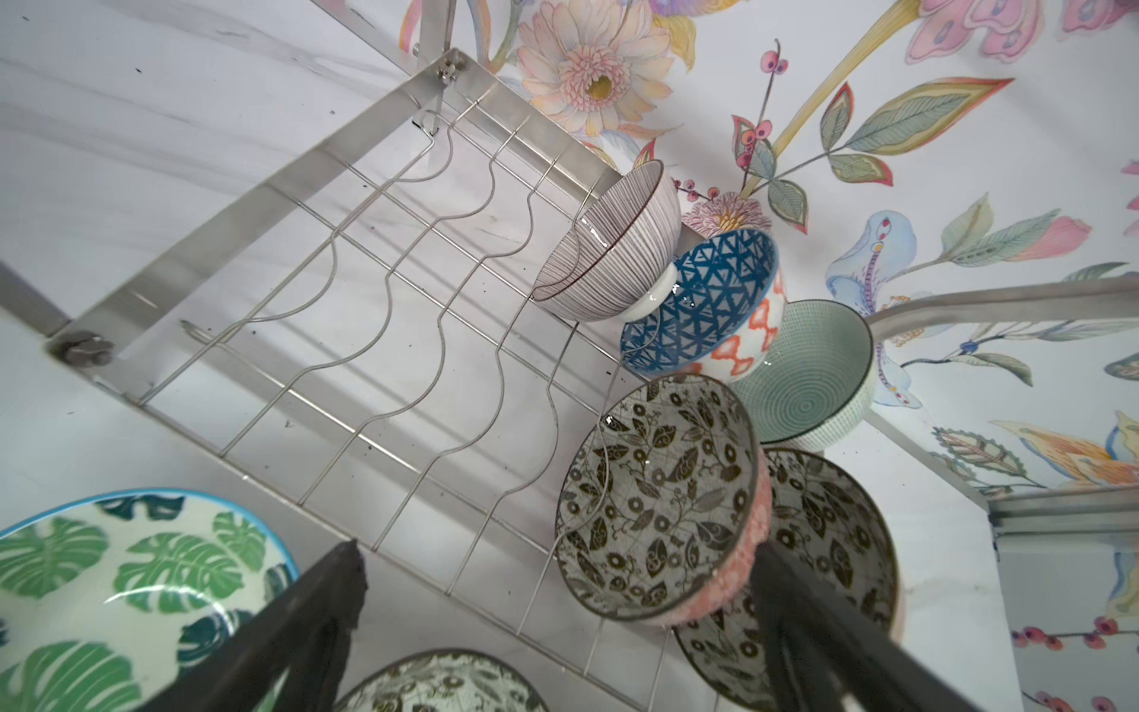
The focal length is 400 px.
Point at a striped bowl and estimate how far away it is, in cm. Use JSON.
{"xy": [611, 258], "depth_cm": 20.7}
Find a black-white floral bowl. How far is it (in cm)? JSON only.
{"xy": [662, 527], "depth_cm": 22.6}
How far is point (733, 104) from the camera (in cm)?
32.8
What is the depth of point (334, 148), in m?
0.232
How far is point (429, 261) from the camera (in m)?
0.293
